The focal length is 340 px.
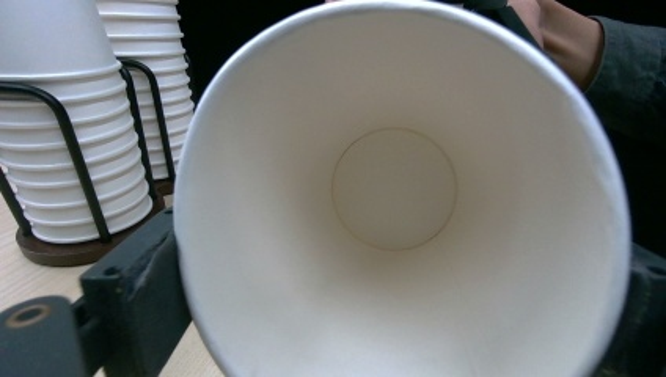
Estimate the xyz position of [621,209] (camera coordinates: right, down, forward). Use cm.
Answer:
(4.8, 0.3, 5.7)

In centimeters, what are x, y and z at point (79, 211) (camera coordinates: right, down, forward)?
(-18.2, 1.6, 24.2)

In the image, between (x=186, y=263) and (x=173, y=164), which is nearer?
(x=186, y=263)

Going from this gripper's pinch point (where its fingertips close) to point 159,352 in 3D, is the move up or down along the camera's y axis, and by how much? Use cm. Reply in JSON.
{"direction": "down", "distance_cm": 2.5}

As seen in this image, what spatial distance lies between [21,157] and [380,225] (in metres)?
0.24

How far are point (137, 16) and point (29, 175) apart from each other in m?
0.15

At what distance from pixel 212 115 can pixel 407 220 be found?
84 mm

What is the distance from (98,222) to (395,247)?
0.23 metres

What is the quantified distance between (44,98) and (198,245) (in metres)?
0.20

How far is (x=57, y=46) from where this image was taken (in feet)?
0.68

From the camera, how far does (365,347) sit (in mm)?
87

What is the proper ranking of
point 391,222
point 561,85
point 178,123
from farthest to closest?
point 178,123 > point 391,222 > point 561,85

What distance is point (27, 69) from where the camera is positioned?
0.20m

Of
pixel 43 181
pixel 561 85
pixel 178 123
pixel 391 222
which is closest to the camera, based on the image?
pixel 561 85

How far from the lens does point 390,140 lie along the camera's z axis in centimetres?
11.7

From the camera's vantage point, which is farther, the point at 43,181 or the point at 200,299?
the point at 43,181

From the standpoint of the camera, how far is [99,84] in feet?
0.75

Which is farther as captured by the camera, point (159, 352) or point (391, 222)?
point (391, 222)

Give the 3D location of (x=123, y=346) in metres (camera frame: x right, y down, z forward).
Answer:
(-0.038, 0.028, 0.061)

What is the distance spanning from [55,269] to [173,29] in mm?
222

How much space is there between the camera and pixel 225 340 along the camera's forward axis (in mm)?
72

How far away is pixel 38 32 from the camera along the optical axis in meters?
0.20

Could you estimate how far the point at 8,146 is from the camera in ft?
0.71

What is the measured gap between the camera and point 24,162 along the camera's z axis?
0.727 ft

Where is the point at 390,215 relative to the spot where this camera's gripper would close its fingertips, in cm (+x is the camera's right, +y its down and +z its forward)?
(1.3, 0.3, 1.9)

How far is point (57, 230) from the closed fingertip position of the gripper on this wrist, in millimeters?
250

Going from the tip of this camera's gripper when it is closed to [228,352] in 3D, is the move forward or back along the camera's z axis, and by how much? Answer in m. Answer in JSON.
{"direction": "back", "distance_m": 0.042}
